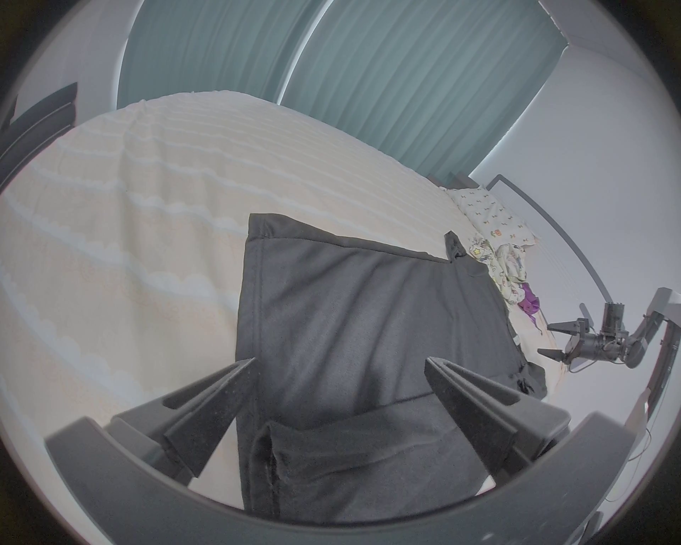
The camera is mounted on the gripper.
distance from camera to pixel column 328, row 326 (cm)? Answer in JSON.
Answer:
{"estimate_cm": 13.6}
Are the camera and pixel column 346, row 428 less than 5 centimetres apart? Answer in JSON.
Answer:
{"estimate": false}
does pixel column 341, row 229 sit further than 10 centimetres away from the lens
Answer in JSON.
Answer:
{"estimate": true}
Guess how far pixel column 290, row 289 is from the lens. In cm, please. Answer in JSON.
Answer:
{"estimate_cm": 14.0}
I want to know how far pixel column 405, row 145 is from pixel column 346, row 428. In cm, please. Answer in JSON.
Answer:
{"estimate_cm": 174.0}
Estimate the distance from the camera to pixel column 453, row 205. In cm, please. Answer in JSON.
Answer:
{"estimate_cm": 107.9}
Work out how far pixel column 405, row 145 is from the camera's viewpoint. In cm, please. Answer in JSON.
Answer:
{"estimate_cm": 128.6}
